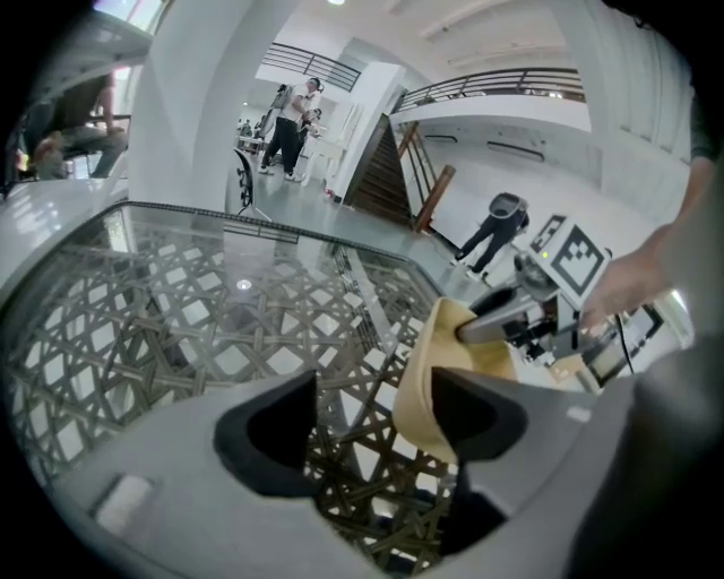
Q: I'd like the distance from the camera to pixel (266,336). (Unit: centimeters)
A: I'd estimate 12.9 cm.
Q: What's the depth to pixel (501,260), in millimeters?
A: Approximately 2448 mm.
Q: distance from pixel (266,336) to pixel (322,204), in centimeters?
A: Just about 205.1 cm.
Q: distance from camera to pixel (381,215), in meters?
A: Roughly 2.619 m.
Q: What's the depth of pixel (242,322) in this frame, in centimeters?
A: 12.7 cm.
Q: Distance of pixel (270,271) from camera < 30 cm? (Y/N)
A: Y.
